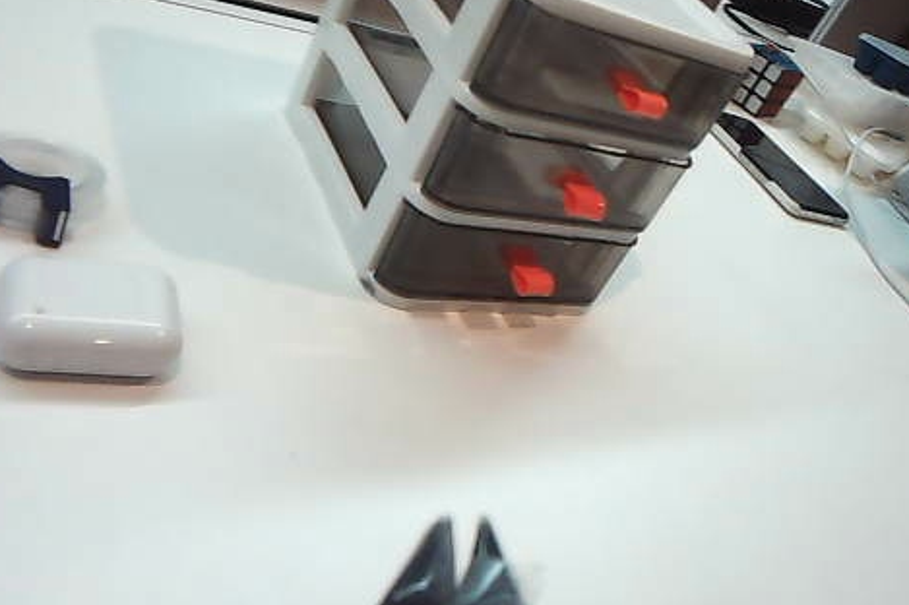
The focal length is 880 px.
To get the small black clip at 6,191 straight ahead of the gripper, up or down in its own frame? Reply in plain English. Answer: In the end effector's frame, the vertical direction toward the small black clip at 6,191 is down.
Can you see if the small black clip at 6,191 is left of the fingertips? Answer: Yes
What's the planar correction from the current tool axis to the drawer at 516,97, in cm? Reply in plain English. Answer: To line the gripper up with the drawer at 516,97 in its own frame, it should move 0.6 cm to the left and 5.0 cm down.
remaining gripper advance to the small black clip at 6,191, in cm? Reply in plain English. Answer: Measured along the approach axis, the fingertips are short of the small black clip at 6,191 by 21.7 cm.
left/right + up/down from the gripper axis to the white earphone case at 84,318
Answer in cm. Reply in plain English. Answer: Aligning the claw with the white earphone case at 84,318 in gripper coordinates takes 14.0 cm to the left and 8.8 cm down.
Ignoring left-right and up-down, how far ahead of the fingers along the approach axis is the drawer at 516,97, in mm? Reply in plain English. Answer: The gripper's remaining advance to be level with the drawer at 516,97 is 256 mm.
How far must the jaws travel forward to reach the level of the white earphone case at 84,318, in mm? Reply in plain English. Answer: For the fingertips to be even with the white earphone case at 84,318, the arm must advance 162 mm.
